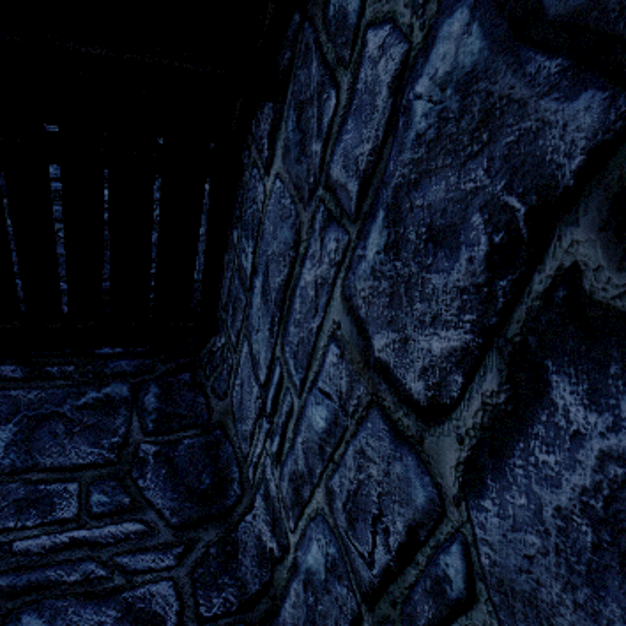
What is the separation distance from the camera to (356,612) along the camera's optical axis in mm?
2105

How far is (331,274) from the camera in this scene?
2.33m

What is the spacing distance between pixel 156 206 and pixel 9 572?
4.19 meters

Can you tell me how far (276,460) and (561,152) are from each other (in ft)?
7.66

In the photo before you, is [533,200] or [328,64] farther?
[328,64]

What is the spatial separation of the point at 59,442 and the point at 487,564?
140 inches

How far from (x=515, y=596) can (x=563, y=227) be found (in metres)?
0.86

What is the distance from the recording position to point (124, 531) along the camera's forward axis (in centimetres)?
368

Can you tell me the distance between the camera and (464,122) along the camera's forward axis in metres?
1.50

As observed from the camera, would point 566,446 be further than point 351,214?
No

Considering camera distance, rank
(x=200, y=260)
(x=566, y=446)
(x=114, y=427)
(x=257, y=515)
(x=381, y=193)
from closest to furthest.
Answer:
(x=566, y=446)
(x=381, y=193)
(x=257, y=515)
(x=114, y=427)
(x=200, y=260)

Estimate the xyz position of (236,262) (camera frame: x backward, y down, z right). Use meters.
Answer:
(-3.90, -0.32, -0.50)

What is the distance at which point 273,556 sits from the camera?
317cm

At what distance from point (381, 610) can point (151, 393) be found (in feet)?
10.3

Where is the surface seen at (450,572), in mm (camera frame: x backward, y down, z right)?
(-1517, 737, 391)

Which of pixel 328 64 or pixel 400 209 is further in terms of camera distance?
pixel 328 64

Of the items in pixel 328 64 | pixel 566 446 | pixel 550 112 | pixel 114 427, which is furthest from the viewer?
pixel 114 427

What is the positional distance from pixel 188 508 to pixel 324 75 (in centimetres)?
291

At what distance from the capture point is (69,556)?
3490 mm

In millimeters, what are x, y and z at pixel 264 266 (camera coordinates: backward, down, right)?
(-3256, -249, -263)

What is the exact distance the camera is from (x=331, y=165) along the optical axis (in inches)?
91.6

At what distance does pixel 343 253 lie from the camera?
2214mm

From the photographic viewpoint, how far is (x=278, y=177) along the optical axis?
9.80ft
